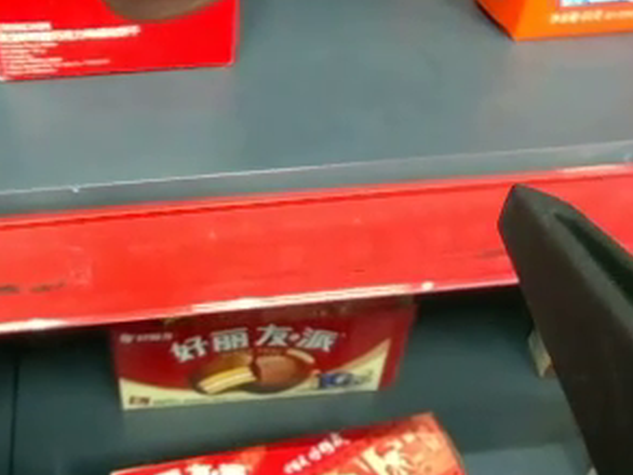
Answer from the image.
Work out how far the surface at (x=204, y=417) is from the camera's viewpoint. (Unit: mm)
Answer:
665
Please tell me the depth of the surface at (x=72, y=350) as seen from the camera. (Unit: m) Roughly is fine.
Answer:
0.69
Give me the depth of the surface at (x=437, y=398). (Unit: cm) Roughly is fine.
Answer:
72
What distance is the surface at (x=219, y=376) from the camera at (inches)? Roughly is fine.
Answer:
26
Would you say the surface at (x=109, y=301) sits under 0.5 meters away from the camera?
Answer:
yes
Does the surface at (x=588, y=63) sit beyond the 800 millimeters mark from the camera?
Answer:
no
